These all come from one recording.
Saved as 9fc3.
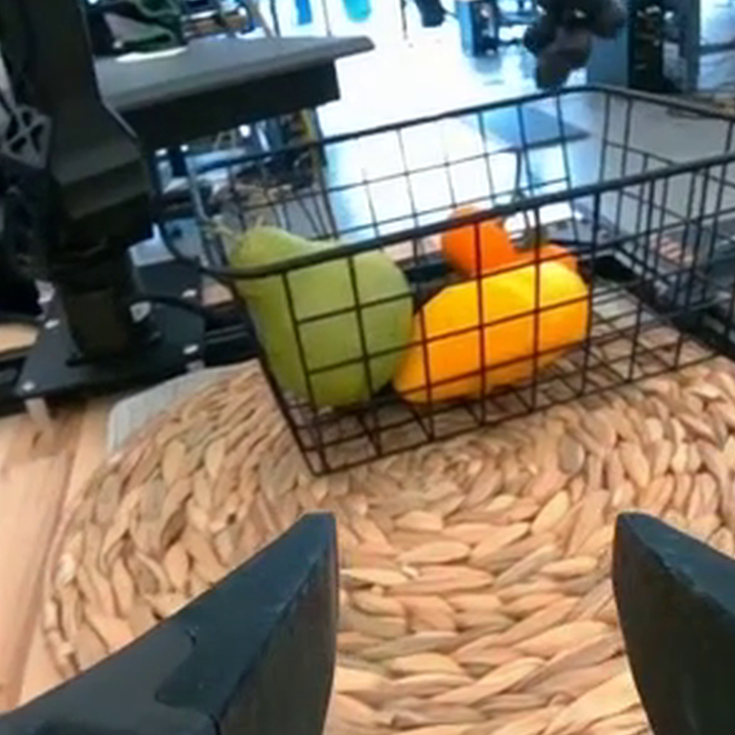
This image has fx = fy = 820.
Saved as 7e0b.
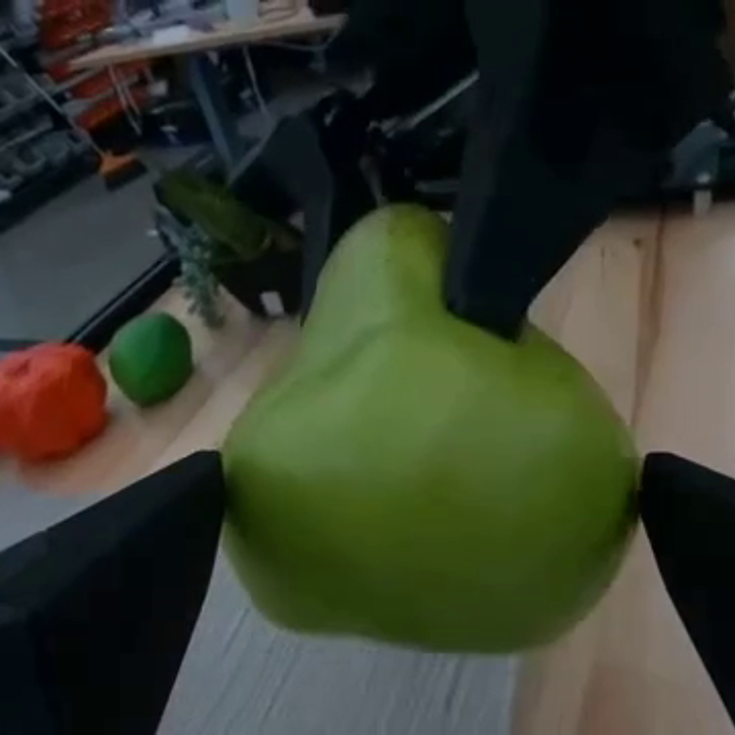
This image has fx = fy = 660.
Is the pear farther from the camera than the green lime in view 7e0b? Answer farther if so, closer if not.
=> closer
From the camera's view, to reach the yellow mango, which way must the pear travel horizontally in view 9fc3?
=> right
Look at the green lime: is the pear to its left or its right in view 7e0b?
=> right
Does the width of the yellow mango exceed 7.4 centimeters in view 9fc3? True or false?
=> False
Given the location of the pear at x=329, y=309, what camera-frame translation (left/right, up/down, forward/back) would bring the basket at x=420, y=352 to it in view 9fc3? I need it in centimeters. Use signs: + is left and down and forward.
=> +4.1, -1.7, -3.3
